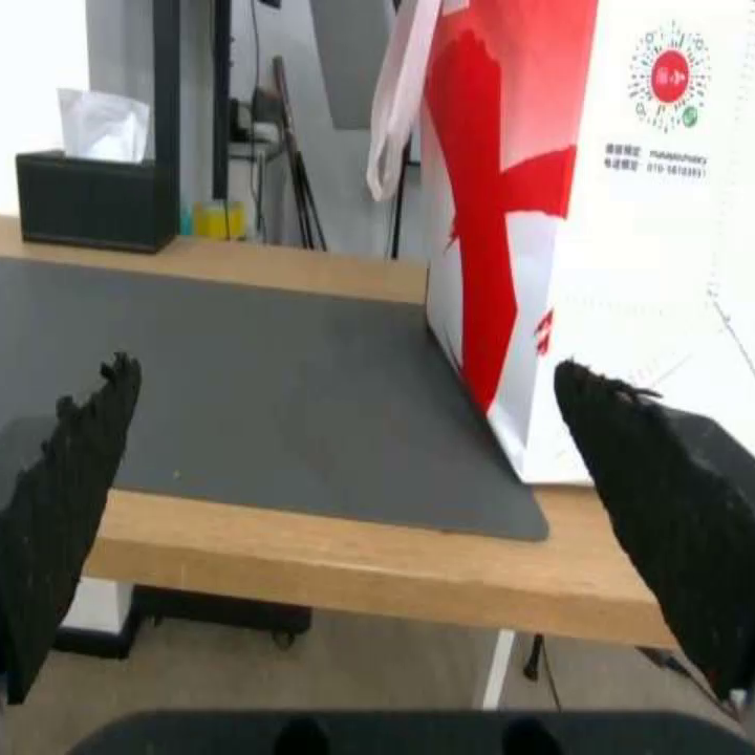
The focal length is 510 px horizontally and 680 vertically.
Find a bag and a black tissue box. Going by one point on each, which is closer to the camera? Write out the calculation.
Bag: at (602, 197), depth ≈ 29.3 cm
Black tissue box: at (82, 202), depth ≈ 73.2 cm
Compare the depths: 29.3 < 73.2
Answer: bag
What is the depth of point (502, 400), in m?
0.347
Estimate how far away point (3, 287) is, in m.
0.576
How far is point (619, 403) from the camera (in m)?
0.103
